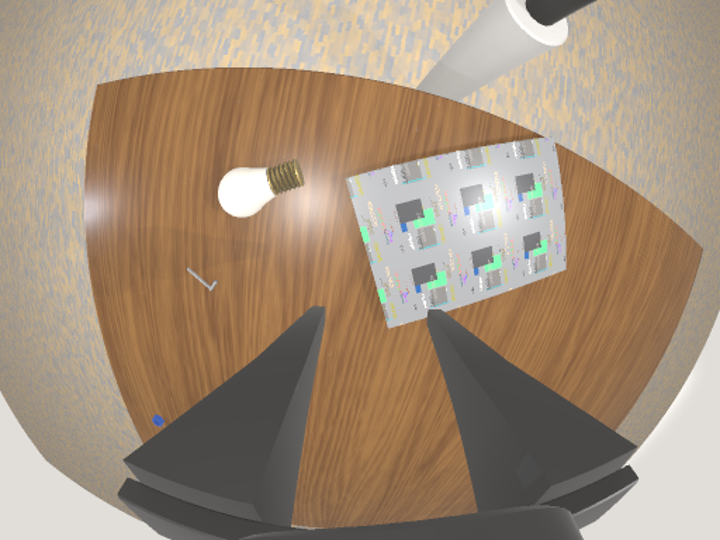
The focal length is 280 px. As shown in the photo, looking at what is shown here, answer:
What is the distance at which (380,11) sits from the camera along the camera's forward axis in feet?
2.19

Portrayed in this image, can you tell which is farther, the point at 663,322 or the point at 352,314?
the point at 663,322

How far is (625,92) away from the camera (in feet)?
2.38

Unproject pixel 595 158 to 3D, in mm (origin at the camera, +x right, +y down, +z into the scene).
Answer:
(990, -470, 840)

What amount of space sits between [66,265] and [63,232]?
16.8cm

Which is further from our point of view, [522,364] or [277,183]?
[522,364]

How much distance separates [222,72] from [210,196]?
0.13 m

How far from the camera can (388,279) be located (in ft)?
0.87

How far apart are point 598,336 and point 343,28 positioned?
1049mm

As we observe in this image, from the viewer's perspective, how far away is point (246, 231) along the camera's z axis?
264 mm

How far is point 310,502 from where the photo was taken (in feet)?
1.44

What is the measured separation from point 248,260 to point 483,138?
0.874ft

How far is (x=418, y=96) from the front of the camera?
22.9 centimetres

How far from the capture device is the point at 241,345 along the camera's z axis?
12.01 inches

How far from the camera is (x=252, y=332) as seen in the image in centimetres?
30.0

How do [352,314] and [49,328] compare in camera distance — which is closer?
[352,314]

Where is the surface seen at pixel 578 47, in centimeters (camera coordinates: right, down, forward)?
(92.6, -94.4, 67.6)
